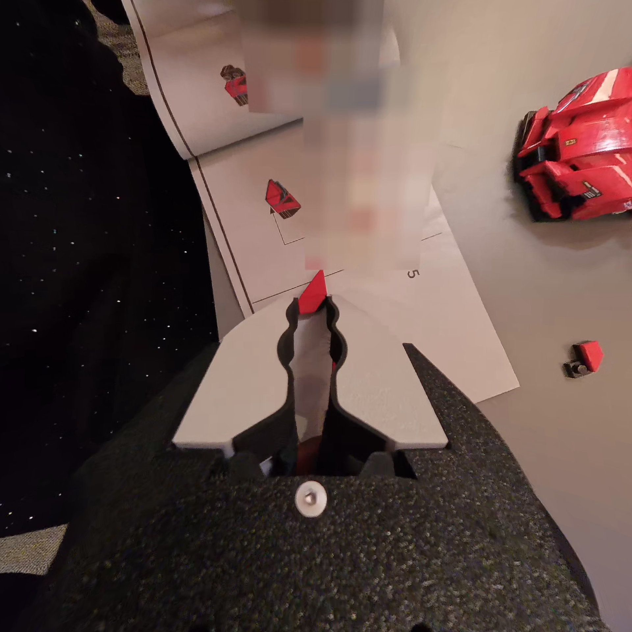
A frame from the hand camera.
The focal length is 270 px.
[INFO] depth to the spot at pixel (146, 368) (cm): 14.8
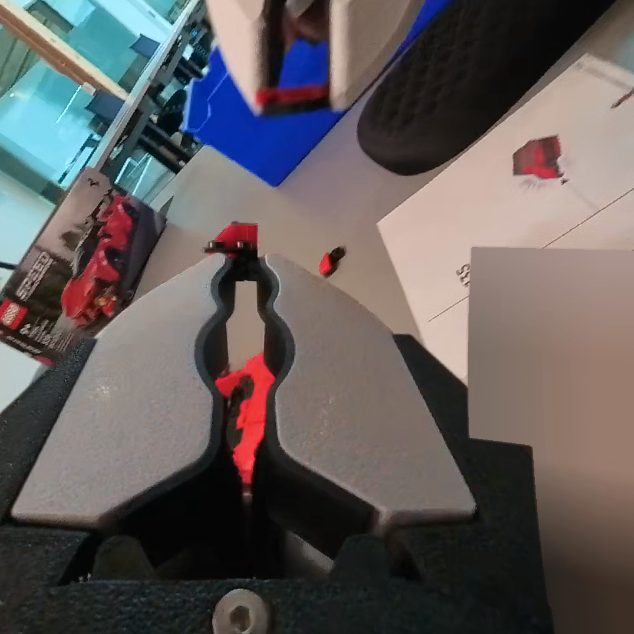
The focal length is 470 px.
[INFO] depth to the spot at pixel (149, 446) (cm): 7.1
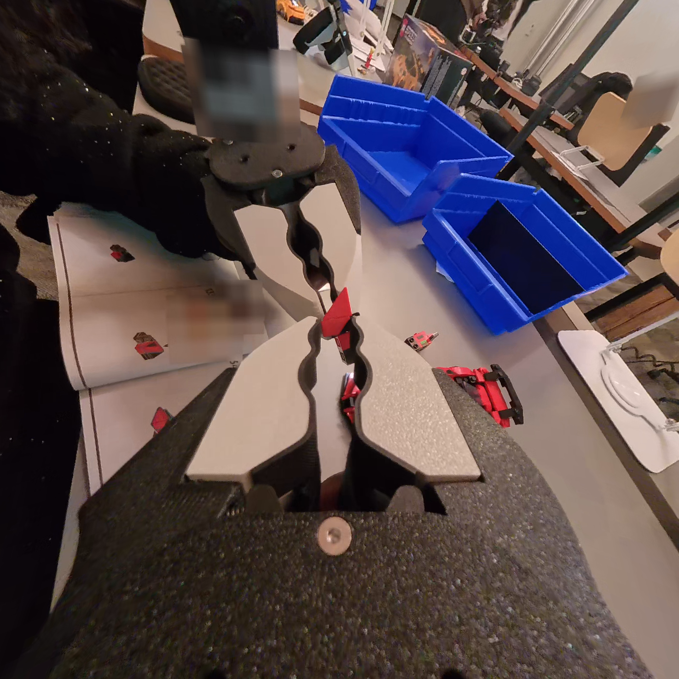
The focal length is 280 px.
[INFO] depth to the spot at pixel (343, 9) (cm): 103.8
